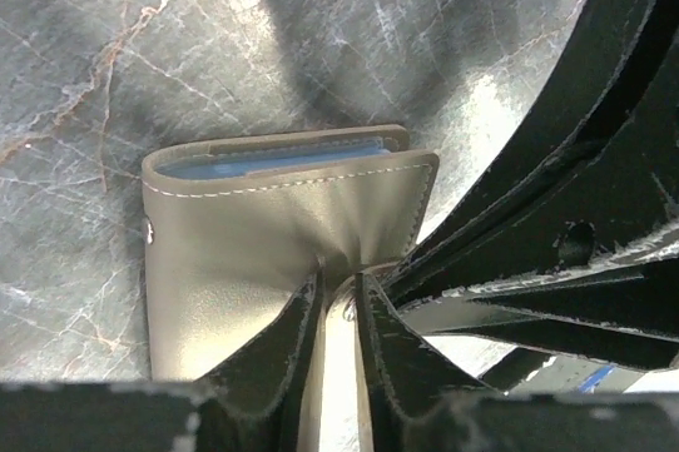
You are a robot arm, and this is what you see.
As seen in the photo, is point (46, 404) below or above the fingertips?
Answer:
below
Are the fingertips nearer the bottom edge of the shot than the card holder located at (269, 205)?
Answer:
yes
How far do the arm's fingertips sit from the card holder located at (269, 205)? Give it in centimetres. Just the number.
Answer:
3.5
